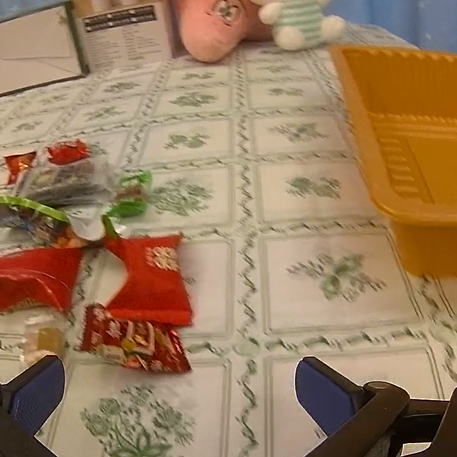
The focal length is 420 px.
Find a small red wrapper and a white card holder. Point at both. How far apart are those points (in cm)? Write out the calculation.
Small red wrapper: at (133, 339), depth: about 18.9 cm
White card holder: at (2, 60), depth: about 56.3 cm
Gap in the image plane: about 43.9 cm
Depth gap = 56.3 - 18.9 = 37.4 cm
Distance = sqrt(gap in the image plane^2 + depth gap^2) = sqrt(43.9^2 + 37.4^2) = 57.7 cm
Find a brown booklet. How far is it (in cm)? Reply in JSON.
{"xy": [120, 11], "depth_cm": 52.5}
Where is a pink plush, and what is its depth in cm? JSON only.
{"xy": [208, 16], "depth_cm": 50.5}
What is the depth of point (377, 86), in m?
0.337
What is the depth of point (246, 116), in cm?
37.8
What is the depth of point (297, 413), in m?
0.168
